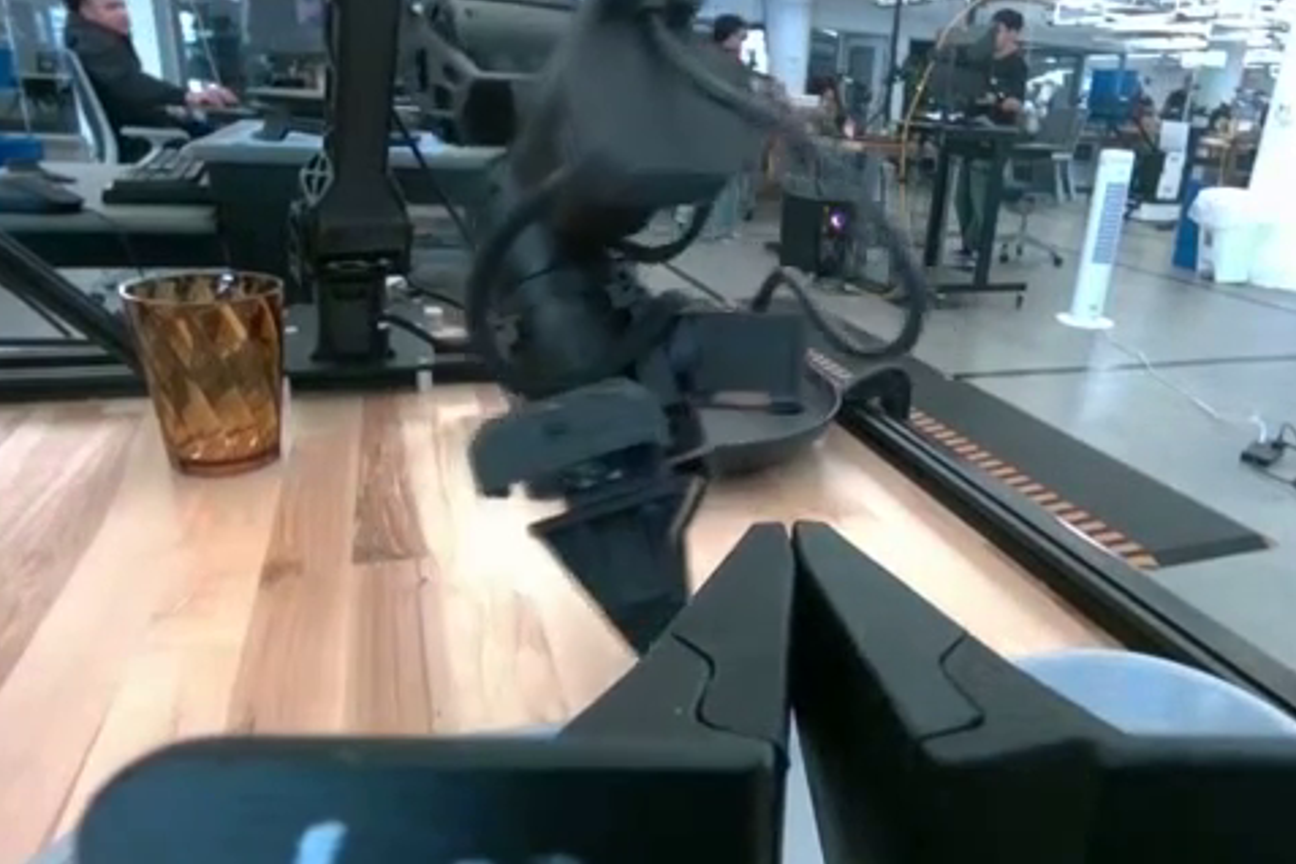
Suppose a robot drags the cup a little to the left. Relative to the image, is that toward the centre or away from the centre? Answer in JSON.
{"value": "away from the centre"}
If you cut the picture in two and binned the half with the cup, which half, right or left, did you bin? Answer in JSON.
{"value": "left"}
